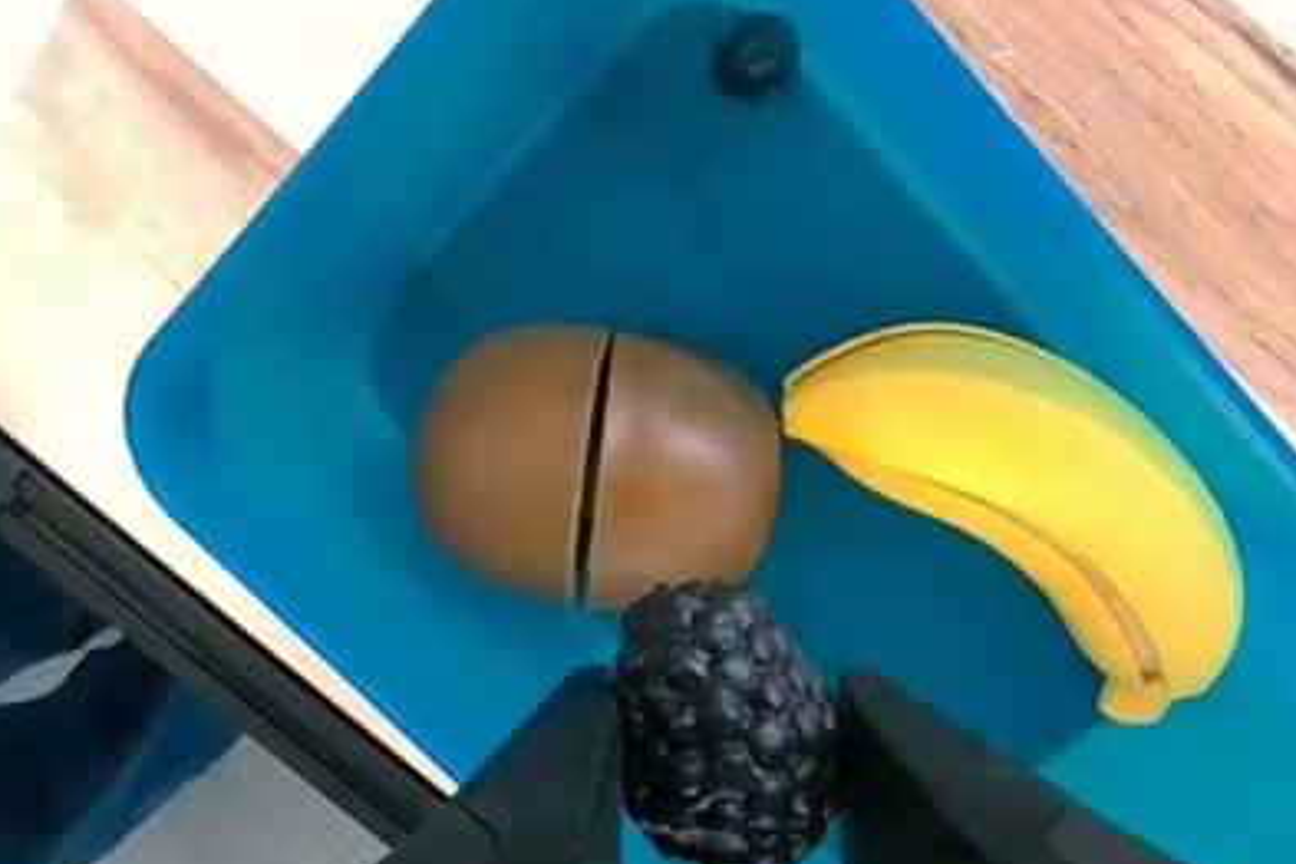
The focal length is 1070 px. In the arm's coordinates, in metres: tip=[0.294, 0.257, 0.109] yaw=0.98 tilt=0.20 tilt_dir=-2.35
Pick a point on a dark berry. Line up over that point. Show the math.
Dark berry: at (723, 713)
Spot straight below the gripper: (742, 711)
Offset right in the picture ≈ 0.001 m
Offset up in the picture ≈ 0.006 m
Picture right, in the arm's axes = (cos(yaw), sin(yaw)) = (cos(0.98), sin(0.98)) = (0.557, 0.830)
Picture up, in the arm's axes = (-sin(yaw), cos(yaw)) = (-0.830, 0.557)
Move = offset right * picture right + offset up * picture up = 0.001 * (0.557, 0.830) + 0.006 * (-0.830, 0.557) = (-0.004, 0.004) m
Target = tip + move = (0.294, 0.257) + (-0.004, 0.004) = (0.290, 0.261) m
Distance to move = sqrt((-0.004)^2 + 0.004^2) = 0.006 m
Already lined up (within 0.02 m)? 0.006 < 0.02, so yes
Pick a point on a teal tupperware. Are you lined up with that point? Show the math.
Teal tupperware: at (324, 305)
Spot straight below the gripper: (742, 711)
Offset right in the picture ≈ -0.084 m
Offset up in the picture ≈ 0.029 m
Picture right, in the arm's axes = (cos(yaw), sin(yaw)) = (cos(0.98), sin(0.98)) = (0.557, 0.830)
Picture up, in the arm's axes = (-sin(yaw), cos(yaw)) = (-0.830, 0.557)
Move = offset right * picture right + offset up * picture up = -0.084 * (0.557, 0.830) + 0.029 * (-0.830, 0.557) = (-0.071, -0.054) m
Target = tip + move = (0.294, 0.257) + (-0.071, -0.054) = (0.223, 0.203) m
Distance to move = sqrt((-0.071)^2 + (-0.054)^2) = 0.089 m
Lined up (within 0.02 m)? 0.089 >= 0.02, so no
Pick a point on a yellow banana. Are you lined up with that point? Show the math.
Yellow banana: at (1014, 499)
Spot straight below the gripper: (742, 711)
Offset right in the picture ≈ 0.038 m
Offset up in the picture ≈ -0.001 m
Picture right, in the arm's axes = (cos(yaw), sin(yaw)) = (cos(0.98), sin(0.98)) = (0.557, 0.830)
Picture up, in the arm's axes = (-sin(yaw), cos(yaw)) = (-0.830, 0.557)
Move = offset right * picture right + offset up * picture up = 0.038 * (0.557, 0.830) + (-0.001) * (-0.830, 0.557) = (0.022, 0.031) m
Target = tip + move = (0.294, 0.257) + (0.022, 0.031) = (0.316, 0.288) m
Distance to move = sqrt(0.022^2 + 0.031^2) = 0.038 m
Lined up (within 0.02 m)? 0.038 >= 0.02, so no
